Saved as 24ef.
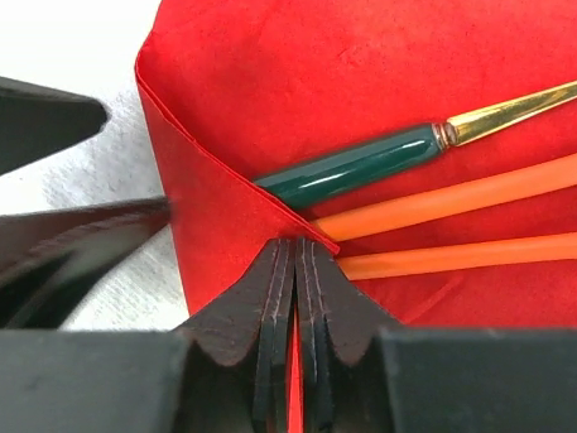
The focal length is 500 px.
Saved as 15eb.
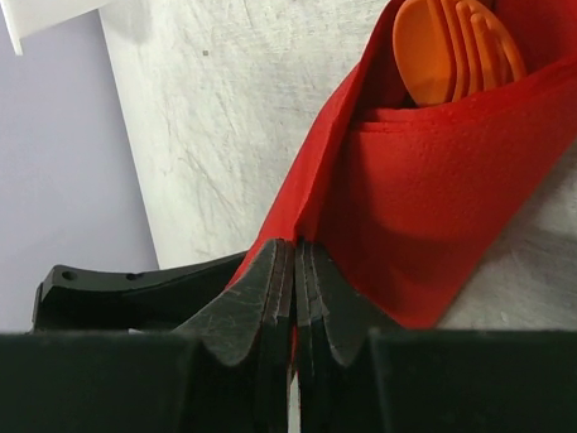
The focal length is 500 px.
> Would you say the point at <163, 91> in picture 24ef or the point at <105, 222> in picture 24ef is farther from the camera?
point at <163, 91> in picture 24ef
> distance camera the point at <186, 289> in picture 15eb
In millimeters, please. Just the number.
269
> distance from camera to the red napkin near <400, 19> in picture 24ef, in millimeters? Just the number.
133
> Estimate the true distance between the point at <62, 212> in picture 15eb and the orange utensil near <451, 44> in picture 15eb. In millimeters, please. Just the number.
681
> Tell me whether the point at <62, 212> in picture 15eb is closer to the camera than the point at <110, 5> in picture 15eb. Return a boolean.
false
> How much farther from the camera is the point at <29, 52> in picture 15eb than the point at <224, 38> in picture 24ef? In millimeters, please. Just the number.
470
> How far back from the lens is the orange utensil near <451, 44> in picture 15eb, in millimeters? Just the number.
112
